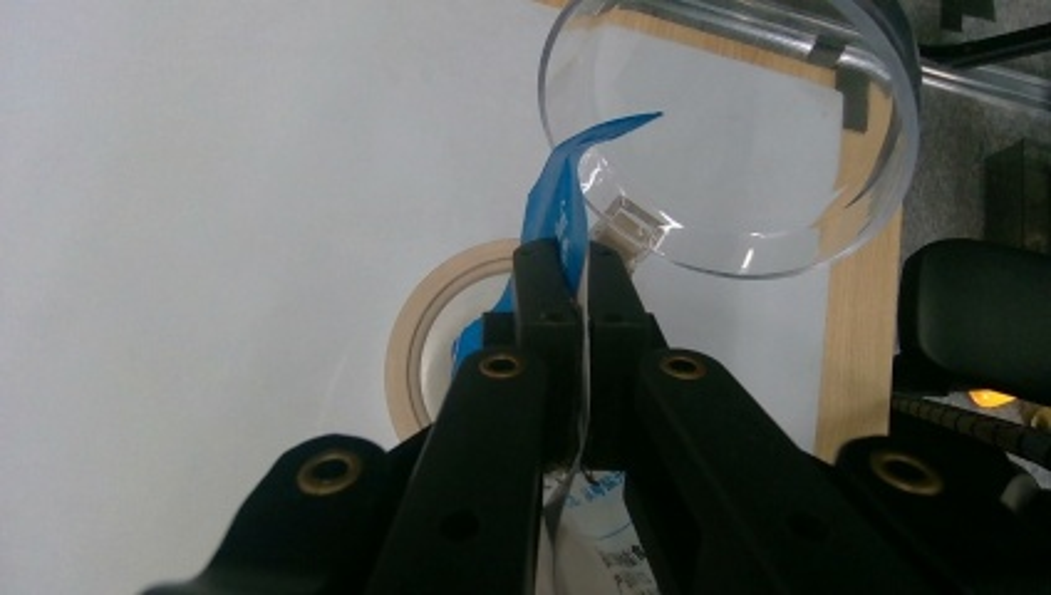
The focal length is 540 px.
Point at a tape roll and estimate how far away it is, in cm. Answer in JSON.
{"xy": [417, 370], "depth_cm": 15.1}
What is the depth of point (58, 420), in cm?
22.1
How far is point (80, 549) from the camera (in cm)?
21.1
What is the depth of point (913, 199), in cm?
106.3
